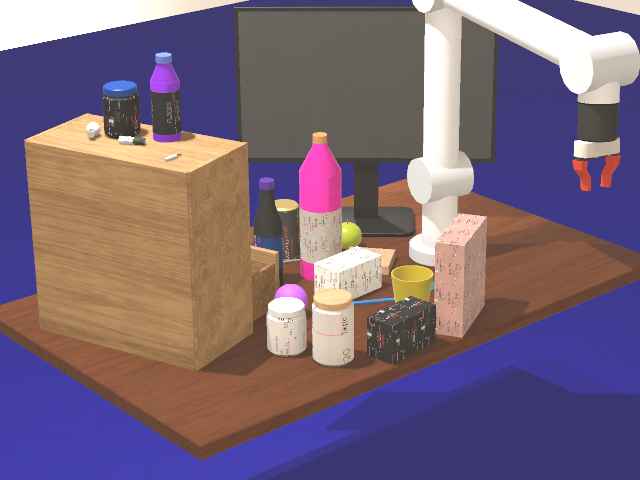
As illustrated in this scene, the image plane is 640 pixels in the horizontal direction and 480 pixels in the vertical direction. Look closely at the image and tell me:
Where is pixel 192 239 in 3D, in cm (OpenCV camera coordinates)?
(-23.0, -0.1, 284.5)

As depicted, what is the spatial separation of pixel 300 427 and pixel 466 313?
3.938 ft

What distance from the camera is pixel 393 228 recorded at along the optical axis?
11.716 feet

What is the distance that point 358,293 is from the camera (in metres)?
3.243

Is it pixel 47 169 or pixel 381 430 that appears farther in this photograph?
pixel 381 430

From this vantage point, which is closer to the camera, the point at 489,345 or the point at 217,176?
the point at 217,176

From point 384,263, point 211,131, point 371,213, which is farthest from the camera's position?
point 211,131

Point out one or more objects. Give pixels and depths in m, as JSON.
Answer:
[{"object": "cup", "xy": [411, 282], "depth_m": 3.087}, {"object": "monitor", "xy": [354, 94], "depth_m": 3.508}]

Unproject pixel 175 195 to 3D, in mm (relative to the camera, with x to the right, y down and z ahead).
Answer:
(-259, -80, 2826)

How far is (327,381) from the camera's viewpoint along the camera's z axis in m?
2.898

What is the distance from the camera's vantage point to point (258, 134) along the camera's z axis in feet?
11.653

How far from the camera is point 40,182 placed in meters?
2.987

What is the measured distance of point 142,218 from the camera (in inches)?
113.57

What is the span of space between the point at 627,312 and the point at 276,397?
2217 mm

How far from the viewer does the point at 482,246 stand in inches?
122.90

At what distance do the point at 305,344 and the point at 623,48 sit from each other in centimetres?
80.7

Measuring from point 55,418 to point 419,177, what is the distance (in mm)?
1410

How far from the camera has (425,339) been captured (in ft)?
9.894
